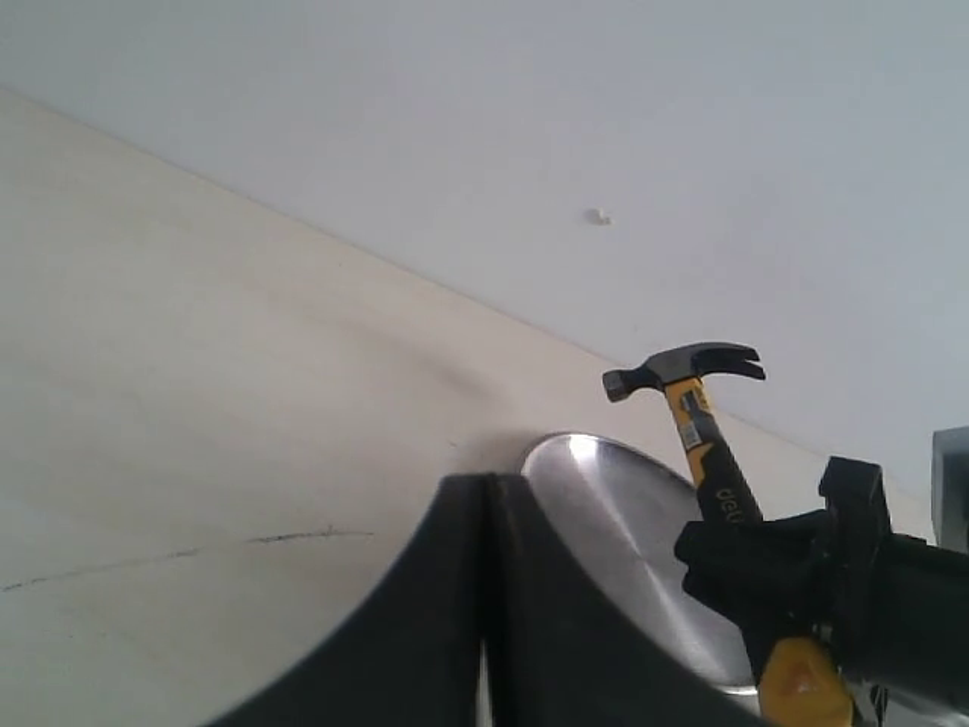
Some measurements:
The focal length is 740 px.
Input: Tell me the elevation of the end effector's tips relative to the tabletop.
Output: The tool tip's height over the tabletop is 8.0in.
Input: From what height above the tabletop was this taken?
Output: The lens's height over the tabletop is 11.0in.
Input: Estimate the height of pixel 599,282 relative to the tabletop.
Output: Pixel 599,282 is 2.7in above the tabletop.
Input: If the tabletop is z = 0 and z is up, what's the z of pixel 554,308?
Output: Pixel 554,308 is 1.1in above the tabletop.
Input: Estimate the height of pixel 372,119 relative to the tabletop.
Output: Pixel 372,119 is 4.5in above the tabletop.
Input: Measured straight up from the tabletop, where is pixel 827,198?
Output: Pixel 827,198 is 8.7in above the tabletop.
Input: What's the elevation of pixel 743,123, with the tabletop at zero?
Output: Measured up from the tabletop, pixel 743,123 is at 9.5in.
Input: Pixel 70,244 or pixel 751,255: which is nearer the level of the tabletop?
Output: The one that's lower is pixel 70,244.
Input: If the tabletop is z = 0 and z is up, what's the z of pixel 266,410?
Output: Pixel 266,410 is 0.0in above the tabletop.
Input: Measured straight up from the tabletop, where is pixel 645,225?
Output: Measured up from the tabletop, pixel 645,225 is at 5.3in.
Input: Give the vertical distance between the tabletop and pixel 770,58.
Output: Relative to the tabletop, the height of pixel 770,58 is 11.4in.
